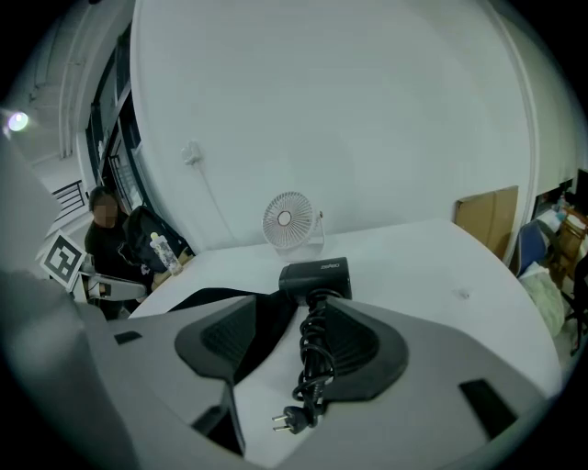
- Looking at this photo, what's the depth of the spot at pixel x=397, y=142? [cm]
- Approx. 35.4cm
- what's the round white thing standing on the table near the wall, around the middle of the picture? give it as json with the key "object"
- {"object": "fan"}
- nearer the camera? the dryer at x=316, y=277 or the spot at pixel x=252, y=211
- The dryer at x=316, y=277
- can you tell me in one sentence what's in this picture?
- a gripper is over a white table with a black corded appliance that looks like a hair dryer and a small white fan, while a person in dark clothes is off to the left.
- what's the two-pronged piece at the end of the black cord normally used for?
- plugging into a power outlet
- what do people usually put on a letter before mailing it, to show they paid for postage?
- a stamp
